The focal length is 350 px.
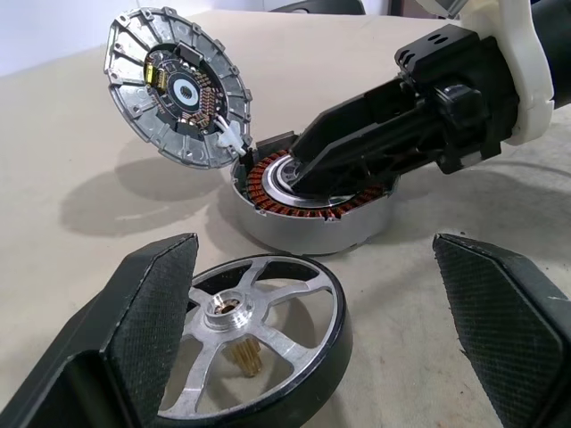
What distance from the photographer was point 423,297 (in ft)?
0.517

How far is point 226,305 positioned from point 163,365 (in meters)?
0.052

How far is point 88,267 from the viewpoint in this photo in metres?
0.193

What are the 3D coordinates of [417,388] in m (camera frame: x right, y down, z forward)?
(0.049, 0.064, 0.128)

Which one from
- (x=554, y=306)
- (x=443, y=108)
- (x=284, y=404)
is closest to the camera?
(x=554, y=306)

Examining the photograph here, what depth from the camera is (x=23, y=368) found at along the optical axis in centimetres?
14.9

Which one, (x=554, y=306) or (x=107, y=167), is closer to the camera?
(x=554, y=306)

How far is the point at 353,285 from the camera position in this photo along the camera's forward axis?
0.167 metres

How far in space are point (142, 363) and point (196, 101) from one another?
17.1 cm

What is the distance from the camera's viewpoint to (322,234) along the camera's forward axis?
0.173m

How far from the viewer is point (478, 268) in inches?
3.17

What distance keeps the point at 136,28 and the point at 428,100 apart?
14.8 cm

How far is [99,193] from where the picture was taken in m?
0.250

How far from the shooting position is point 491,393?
7.6cm

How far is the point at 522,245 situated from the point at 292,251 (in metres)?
0.118

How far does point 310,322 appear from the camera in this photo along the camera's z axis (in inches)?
5.97

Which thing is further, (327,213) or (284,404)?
(327,213)

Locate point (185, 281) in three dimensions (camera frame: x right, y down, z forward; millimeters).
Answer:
(-27, 18, 95)

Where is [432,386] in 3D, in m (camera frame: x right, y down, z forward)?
(0.054, 0.063, 0.128)

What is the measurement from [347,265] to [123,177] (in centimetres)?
18.3

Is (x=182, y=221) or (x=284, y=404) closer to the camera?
(x=284, y=404)

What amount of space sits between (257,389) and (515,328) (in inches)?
3.83

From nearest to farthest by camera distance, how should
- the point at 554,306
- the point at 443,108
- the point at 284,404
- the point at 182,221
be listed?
the point at 554,306 < the point at 284,404 < the point at 443,108 < the point at 182,221
